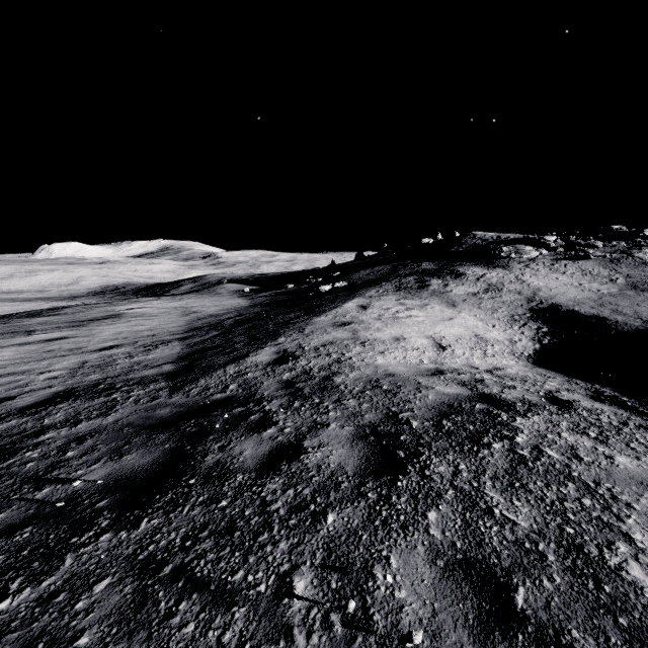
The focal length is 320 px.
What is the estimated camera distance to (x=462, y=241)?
33031 millimetres

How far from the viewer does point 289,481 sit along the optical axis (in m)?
2.86

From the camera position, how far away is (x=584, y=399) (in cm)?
502

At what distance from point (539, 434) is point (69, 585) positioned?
4.05m

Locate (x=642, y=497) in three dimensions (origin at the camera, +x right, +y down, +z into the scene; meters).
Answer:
(2.33, 1.27, 2.37)

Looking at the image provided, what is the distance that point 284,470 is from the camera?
9.95 ft

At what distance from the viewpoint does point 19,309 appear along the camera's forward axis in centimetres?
5269

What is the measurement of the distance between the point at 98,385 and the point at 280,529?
5.71 meters

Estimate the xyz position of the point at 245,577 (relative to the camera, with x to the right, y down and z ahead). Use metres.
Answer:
(-0.47, 1.52, 1.94)

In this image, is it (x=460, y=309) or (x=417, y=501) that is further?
(x=460, y=309)

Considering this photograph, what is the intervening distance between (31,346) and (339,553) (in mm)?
11746

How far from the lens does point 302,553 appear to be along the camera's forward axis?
6.84 feet

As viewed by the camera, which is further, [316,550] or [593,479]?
[593,479]

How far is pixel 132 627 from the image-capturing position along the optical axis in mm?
1701

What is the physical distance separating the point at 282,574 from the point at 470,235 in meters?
38.5

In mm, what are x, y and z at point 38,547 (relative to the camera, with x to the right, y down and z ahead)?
(-2036, 1595, 2314)

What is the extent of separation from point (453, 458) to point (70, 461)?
4.01m

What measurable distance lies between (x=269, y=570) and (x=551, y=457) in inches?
103

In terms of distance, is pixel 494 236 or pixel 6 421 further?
pixel 494 236

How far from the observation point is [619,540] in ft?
6.64

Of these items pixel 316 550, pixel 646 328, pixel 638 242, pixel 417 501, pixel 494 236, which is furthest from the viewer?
pixel 494 236

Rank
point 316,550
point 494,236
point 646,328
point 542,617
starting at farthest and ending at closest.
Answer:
point 494,236
point 646,328
point 316,550
point 542,617

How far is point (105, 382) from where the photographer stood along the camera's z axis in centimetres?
647
